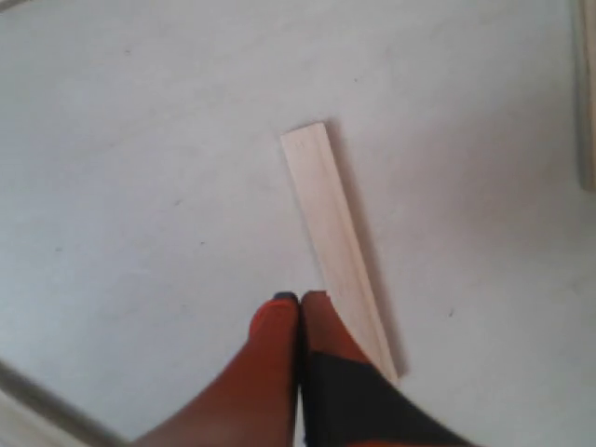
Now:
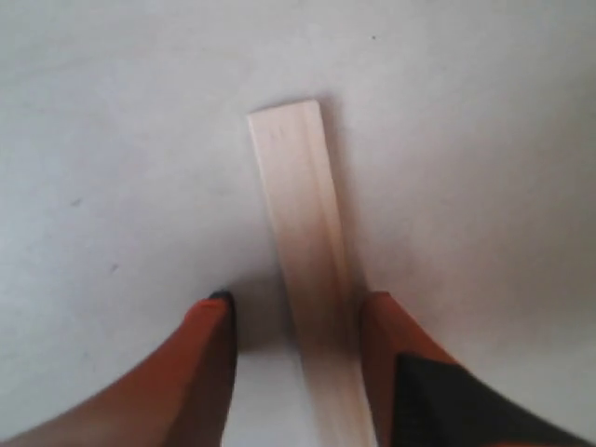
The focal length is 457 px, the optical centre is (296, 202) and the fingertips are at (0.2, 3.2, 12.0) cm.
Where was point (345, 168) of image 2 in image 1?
[346, 165]
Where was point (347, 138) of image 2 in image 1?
[345, 145]
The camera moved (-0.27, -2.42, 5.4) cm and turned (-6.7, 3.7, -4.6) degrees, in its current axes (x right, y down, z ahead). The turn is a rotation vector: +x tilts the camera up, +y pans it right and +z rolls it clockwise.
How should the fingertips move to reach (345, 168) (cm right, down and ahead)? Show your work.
Match in image 1: (346, 165)
Lens distortion: small
Without the rotation = (346, 165) rotated by (6.7, -3.7, 4.6) degrees = (322, 114)
Disparity in y = 114 − 168 = -54 px
Pixels from centre = 114 − 202 = -88 px
Depth = (focal length × move down − pixels from centre × move ahead) / disparity = (457 × (-2.42) − (-88) × 5.4) / (-54) = (-1105.94 − (-475.2)) / (-54) = -630.74 / (-54) = 11.7 cm
Right of the camera = (x − centre x) × depth / focal length = (345 − 296) × 11.7 / 457 = 1.3 cm
Down from the camera = (y − centre y) × depth / focal length = (168 − 202) × 11.7 / 457 = -0.9 cm
From the fingertips = (right, down, depth) − fingertips = (1.3, -0.9, 11.7) − (0.2, 3.2, 12.0) = (1.1, -4.1, -0.3) cm
Between the fingers? no
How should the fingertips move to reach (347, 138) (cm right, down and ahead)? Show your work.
Match in image 1: (345, 145)
Lens distortion: small
Without the rotation = (345, 145) rotated by (6.7, -3.7, 4.6) degrees = (323, 93)
Disparity in y = 93 − 138 = -45 px
Pixels from centre = 93 − 202 = -109 px
Depth = (focal length × move down − pixels from centre × move ahead) / disparity = (457 × (-2.42) − (-109) × 5.4) / (-45) = (-1105.94 − (-588.6)) / (-45) = -517.34 / (-45) = 11.5 cm
Right of the camera = (x − centre x) × depth / focal length = (347 − 296) × 11.5 / 457 = 1.3 cm
Down from the camera = (y − centre y) × depth / focal length = (138 − 202) × 11.5 / 457 = -1.6 cm
From the fingertips = (right, down, depth) − fingertips = (1.3, -1.6, 11.5) − (0.2, 3.2, 12.0) = (1.1, -4.8, -0.5) cm
Between the fingers? no
